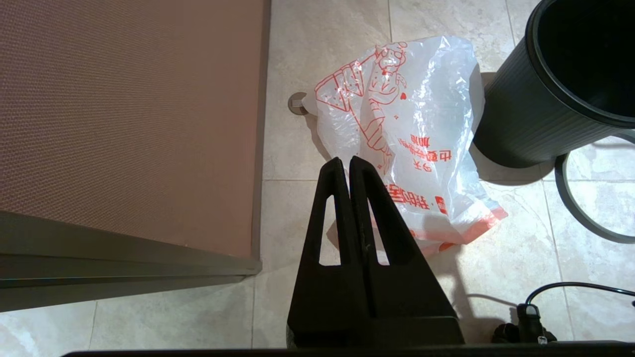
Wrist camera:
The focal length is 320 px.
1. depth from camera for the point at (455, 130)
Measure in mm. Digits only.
629
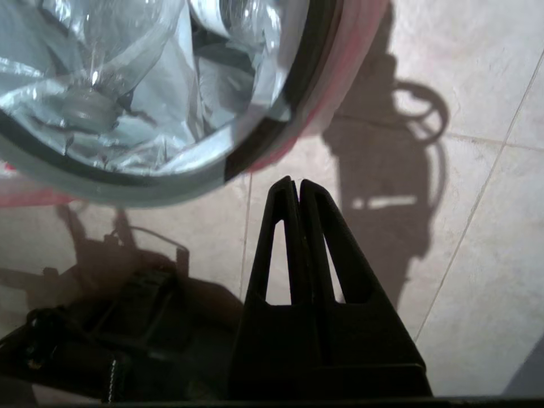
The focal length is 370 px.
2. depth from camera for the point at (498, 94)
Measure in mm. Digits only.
416
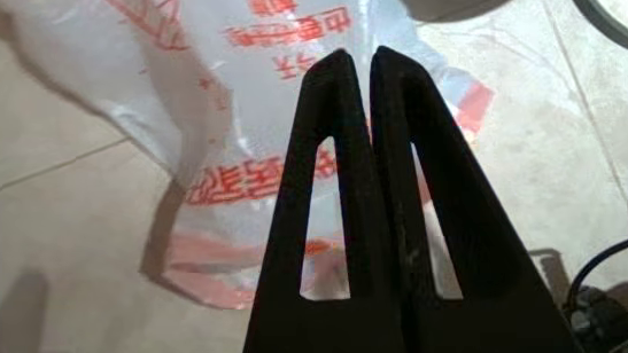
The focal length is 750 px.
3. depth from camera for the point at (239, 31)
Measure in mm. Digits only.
568
